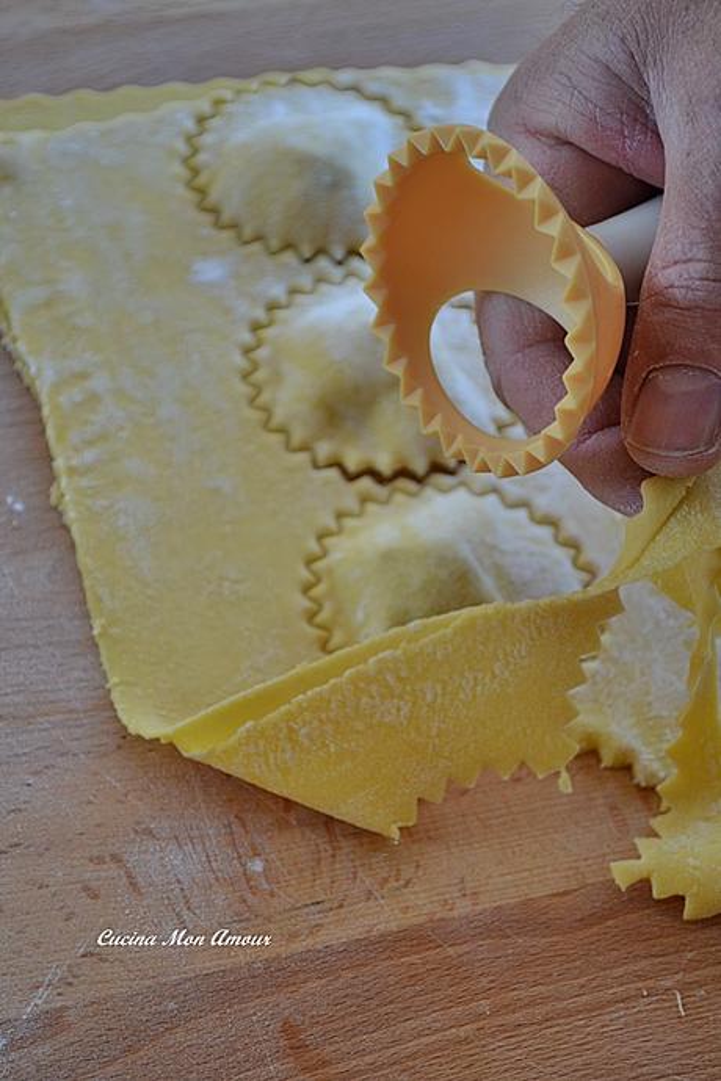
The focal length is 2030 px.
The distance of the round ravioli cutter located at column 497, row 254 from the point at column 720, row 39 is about 6.3 centimeters.
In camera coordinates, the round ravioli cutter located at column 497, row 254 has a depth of 34.5 centimeters.
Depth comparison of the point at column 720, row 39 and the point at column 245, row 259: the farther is the point at column 245, row 259.
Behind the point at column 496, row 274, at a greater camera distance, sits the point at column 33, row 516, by 11.2 centimeters.
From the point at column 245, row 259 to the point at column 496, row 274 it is 17.6 centimeters.
